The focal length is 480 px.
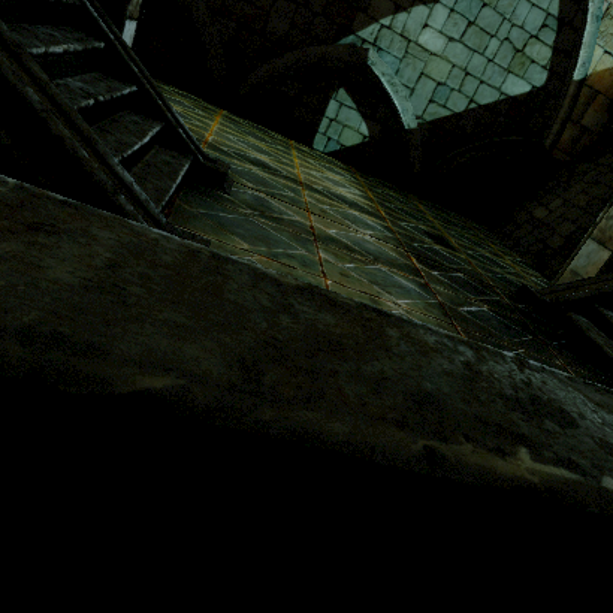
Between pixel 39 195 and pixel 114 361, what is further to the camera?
pixel 39 195

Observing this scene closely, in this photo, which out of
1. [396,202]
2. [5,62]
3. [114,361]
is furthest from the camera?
[396,202]

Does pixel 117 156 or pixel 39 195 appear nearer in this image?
pixel 39 195

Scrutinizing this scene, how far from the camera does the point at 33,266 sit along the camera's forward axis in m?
1.05

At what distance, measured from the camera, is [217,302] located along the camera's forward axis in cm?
122

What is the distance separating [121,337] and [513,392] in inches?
45.8

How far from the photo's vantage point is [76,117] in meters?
3.00

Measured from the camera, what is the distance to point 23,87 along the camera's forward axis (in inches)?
103

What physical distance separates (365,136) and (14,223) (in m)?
9.66

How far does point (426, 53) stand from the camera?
30.9 ft

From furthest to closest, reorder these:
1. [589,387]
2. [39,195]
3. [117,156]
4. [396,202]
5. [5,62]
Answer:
[396,202]
[117,156]
[5,62]
[589,387]
[39,195]

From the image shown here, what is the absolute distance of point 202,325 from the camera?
1109 mm

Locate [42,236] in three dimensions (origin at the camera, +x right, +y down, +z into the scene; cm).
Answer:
(-61, -16, 116)

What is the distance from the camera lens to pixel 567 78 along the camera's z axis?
32.1 feet

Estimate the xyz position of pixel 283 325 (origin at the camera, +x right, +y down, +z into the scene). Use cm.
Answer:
(-6, 5, 126)

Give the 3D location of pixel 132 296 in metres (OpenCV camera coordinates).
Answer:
(-0.38, -0.02, 1.09)

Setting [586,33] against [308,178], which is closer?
[308,178]

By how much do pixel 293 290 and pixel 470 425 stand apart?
0.63 m

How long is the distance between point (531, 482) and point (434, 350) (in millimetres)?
504

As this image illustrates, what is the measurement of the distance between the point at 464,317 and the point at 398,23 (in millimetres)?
6996

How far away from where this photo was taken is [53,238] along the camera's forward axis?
1172mm

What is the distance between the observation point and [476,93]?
9838mm

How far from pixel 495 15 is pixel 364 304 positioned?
10.1 meters
